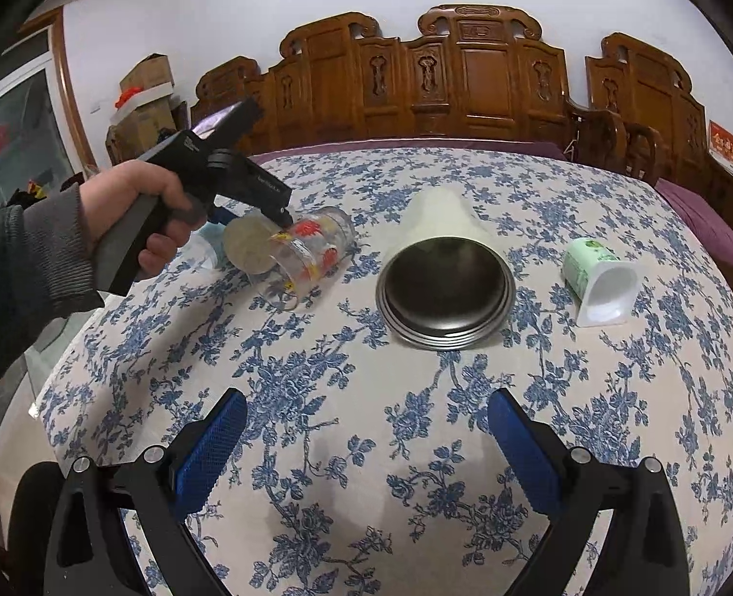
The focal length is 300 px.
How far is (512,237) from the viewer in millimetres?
303

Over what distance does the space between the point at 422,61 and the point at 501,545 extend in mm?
1433

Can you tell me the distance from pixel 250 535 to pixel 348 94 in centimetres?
149.0

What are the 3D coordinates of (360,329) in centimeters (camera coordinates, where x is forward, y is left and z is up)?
(23.9, 0.5, -2.5)

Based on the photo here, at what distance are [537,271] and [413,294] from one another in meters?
0.142

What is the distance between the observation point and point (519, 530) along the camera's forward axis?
0.109 meters

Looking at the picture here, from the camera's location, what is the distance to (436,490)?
0.140 meters

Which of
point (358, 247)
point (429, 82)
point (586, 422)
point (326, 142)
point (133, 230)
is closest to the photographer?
point (586, 422)

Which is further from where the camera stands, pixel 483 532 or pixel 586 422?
pixel 586 422

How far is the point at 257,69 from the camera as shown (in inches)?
47.02

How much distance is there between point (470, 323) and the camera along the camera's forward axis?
21.0cm

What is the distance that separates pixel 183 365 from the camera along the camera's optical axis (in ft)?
0.779

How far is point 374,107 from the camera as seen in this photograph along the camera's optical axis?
1.141 metres

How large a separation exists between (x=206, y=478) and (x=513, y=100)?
136.5cm

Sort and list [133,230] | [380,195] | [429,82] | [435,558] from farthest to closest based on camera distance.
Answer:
1. [429,82]
2. [380,195]
3. [133,230]
4. [435,558]

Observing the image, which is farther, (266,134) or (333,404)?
(266,134)

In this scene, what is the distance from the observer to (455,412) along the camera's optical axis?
0.571ft

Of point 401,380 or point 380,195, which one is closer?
point 401,380

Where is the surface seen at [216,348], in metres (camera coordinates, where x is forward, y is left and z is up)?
(0.249, 0.139, -0.045)

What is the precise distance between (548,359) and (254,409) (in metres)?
0.221

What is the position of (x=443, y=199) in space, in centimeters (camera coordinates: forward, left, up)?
(22.7, -6.2, 8.1)

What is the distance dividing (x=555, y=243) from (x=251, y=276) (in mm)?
349

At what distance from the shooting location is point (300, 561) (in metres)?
0.115
